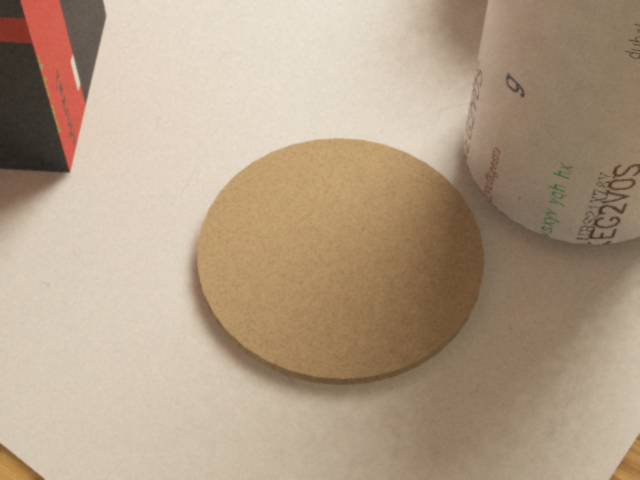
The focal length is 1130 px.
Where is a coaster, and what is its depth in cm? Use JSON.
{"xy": [340, 261], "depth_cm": 34.0}
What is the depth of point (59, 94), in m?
0.343
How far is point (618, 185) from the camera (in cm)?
31.8
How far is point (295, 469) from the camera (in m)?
0.307
